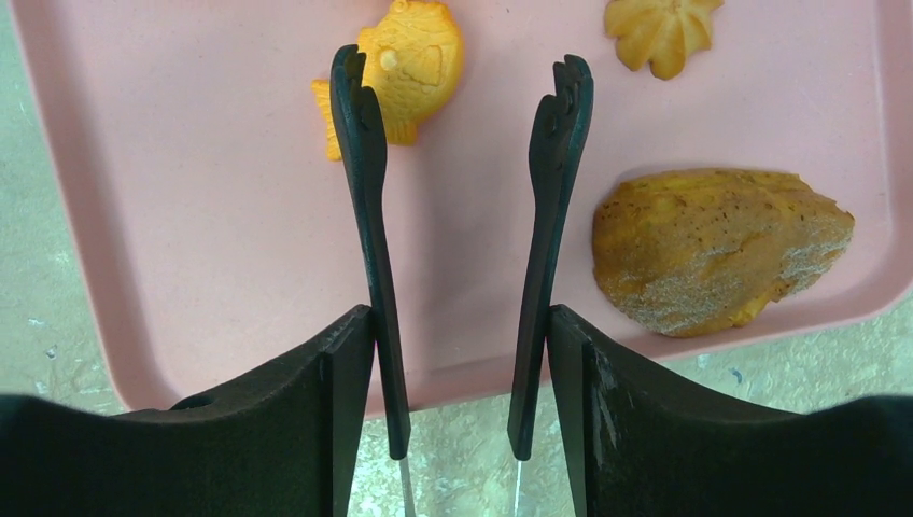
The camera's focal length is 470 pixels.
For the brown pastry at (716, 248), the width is 6 cm.
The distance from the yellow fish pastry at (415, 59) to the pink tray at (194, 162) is 9 cm.
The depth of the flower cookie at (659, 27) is 17 cm.
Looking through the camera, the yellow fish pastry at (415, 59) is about 16 cm away.
